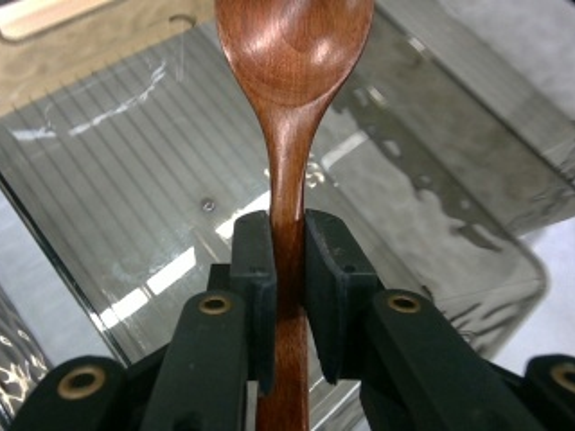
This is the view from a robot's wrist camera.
how far away is the spot at (495, 97) from the camera in this shot
About 31.2 cm
how far away is the spot at (293, 360) from the camera in this shot
About 9.2 cm
how far away is the spot at (141, 395) from the camera in this shot
About 6.1 cm
how far away is the spot at (398, 336) from the camera in this shot
About 6.3 cm
